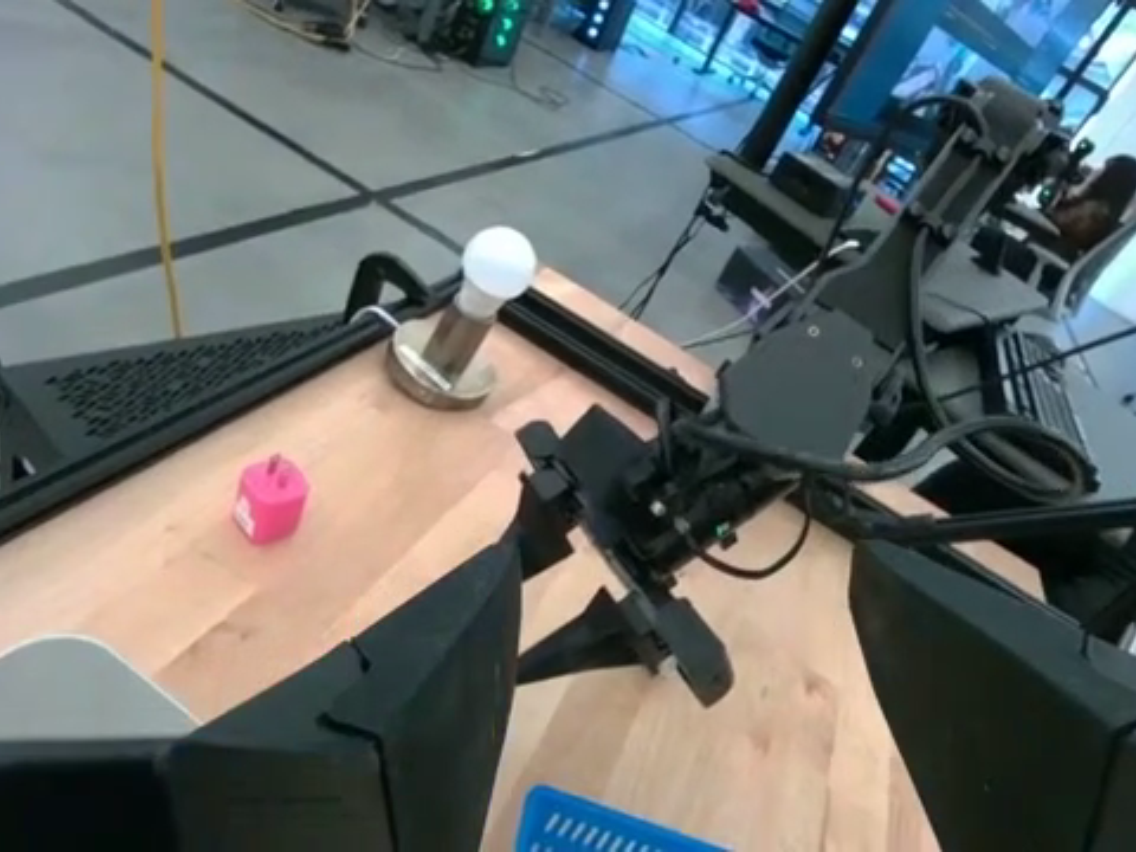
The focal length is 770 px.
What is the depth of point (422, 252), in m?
2.672
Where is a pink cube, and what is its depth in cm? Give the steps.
Pixel: (270, 486)
Endpoints: (260, 542), (281, 457)
Size in pixels = sqrt((281 - 260)^2 + (542 - 457)^2) = 88 px
Real size: about 5.4 cm
Distance from the camera = focal length * real size / size in pixels = 770 * 5.4 / 88 = 47.2 cm
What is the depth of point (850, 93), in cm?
102.5
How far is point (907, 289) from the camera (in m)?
0.429
